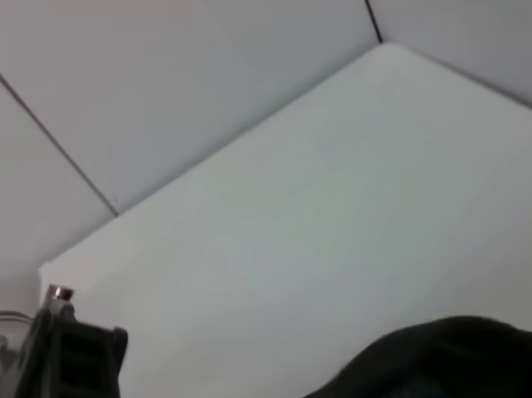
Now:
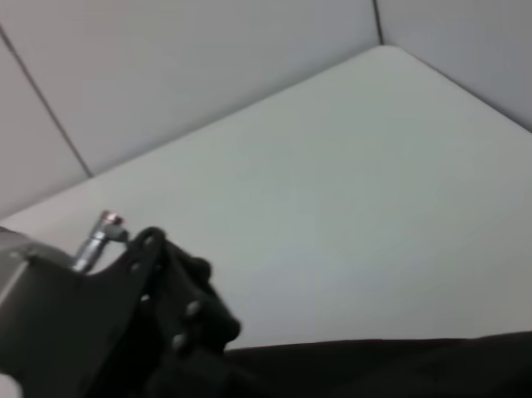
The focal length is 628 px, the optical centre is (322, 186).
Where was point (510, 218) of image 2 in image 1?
[523, 200]
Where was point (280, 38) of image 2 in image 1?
[279, 54]
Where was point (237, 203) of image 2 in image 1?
[256, 220]
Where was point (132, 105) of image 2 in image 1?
[145, 139]
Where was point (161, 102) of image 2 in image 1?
[173, 132]
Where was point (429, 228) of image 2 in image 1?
[443, 220]
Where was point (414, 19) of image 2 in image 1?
[407, 15]
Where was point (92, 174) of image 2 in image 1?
[117, 212]
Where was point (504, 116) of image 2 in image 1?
[508, 99]
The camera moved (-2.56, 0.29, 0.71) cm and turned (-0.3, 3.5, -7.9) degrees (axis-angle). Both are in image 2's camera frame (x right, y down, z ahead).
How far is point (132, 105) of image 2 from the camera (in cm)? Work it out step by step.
Match in image 1: (145, 139)
Lens distortion: small
Corrected for the turn = (145, 139) rotated by (0.3, -3.5, 7.9) degrees = (111, 108)
Shift in x = 111 − 132 = -21 px
Pixels from centre = 111 − 322 = -211 px
Depth = (focal length × move right − pixels from centre × move ahead) ÷ shift = (628 × (-2.56) − (-211) × 0.71) ÷ (-21) = (-1607.68 − (-149.81)) ÷ (-21) = -1457.87 ÷ (-21) = 69.4 cm
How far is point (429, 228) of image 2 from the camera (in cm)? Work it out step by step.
Match in image 1: (443, 220)
Lens distortion: small
Corrected for the turn = (443, 220) rotated by (0.3, -3.5, 7.9) degrees = (398, 230)
Shift in x = 398 − 429 = -31 px
Pixels from centre = 398 − 322 = 76 px
Depth = (focal length × move right − pixels from centre × move ahead) ÷ shift = (628 × (-2.56) − 76 × 0.71) ÷ (-31) = (-1607.68 − 53.96) ÷ (-31) = -1661.64 ÷ (-31) = 53.6 cm
